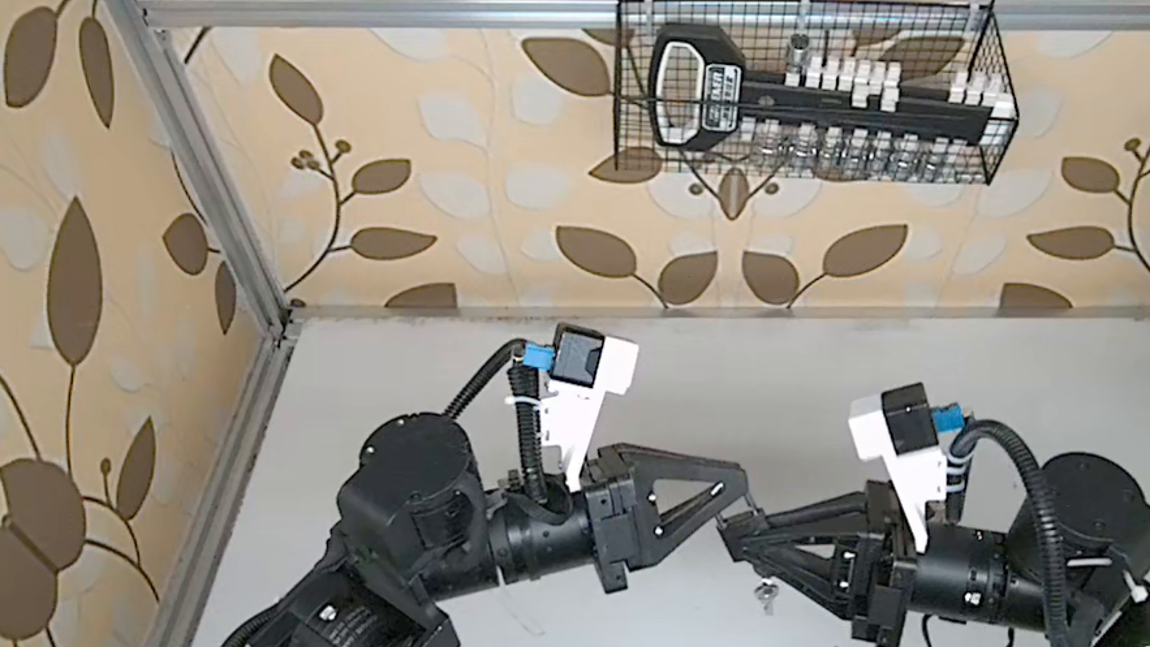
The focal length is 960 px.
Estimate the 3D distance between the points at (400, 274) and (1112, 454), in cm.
88.5
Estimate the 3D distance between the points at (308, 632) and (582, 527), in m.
0.154
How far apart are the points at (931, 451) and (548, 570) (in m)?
0.229
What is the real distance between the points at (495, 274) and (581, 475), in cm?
73.2
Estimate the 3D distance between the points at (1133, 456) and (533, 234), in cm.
75.2
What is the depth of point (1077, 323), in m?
1.235
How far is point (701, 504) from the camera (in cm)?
58.5
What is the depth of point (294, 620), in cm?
50.2
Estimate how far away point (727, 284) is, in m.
1.236
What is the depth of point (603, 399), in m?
0.542
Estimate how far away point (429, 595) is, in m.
0.511
